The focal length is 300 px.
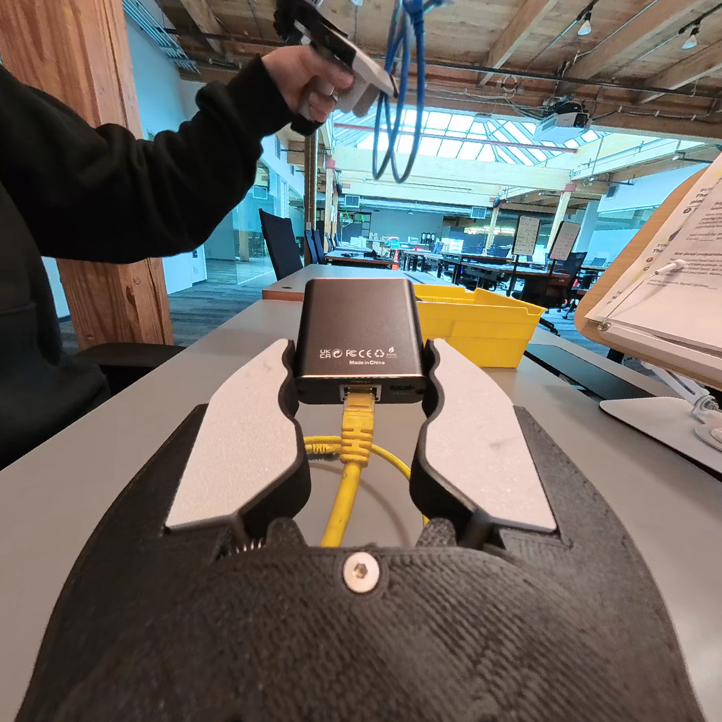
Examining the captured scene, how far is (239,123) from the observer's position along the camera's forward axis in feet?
1.286

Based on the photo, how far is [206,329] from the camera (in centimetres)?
288.9

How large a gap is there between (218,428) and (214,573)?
1.53 inches

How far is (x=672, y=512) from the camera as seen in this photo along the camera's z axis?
233mm

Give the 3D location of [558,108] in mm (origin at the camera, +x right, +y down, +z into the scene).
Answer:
(2668, -3403, 4082)

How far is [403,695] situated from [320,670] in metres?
0.011

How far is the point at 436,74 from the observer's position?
14.243 ft

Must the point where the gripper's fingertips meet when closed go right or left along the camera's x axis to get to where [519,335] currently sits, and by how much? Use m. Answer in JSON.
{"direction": "right", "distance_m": 0.244}

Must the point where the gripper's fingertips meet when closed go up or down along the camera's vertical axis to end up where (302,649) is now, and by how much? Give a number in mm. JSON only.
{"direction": "down", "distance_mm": 48}

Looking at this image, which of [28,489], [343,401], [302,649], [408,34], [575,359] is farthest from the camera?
[575,359]

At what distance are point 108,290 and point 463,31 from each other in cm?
527.6

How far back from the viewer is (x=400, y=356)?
11.9 centimetres

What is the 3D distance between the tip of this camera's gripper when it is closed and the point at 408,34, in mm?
442

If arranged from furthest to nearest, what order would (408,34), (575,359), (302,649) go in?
(575,359), (408,34), (302,649)

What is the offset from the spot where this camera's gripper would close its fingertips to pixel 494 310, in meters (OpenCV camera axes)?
(0.193, -0.065, 0.292)

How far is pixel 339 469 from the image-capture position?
9.63 inches

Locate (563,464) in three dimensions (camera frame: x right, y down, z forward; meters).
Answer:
(0.049, 0.025, 0.073)

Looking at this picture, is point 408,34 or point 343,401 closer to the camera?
point 343,401

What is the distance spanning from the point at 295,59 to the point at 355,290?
16.52 inches

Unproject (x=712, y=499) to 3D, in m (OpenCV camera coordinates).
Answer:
(0.290, 0.114, 0.249)

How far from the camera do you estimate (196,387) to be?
1.149 feet

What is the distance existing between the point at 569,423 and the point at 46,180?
25.28 inches

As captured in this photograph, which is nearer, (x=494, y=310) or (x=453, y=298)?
(x=494, y=310)

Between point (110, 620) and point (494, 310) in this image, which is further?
point (494, 310)

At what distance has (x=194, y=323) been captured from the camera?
305.3cm

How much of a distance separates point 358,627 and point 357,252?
4.412m

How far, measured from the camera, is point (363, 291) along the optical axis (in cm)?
14.0
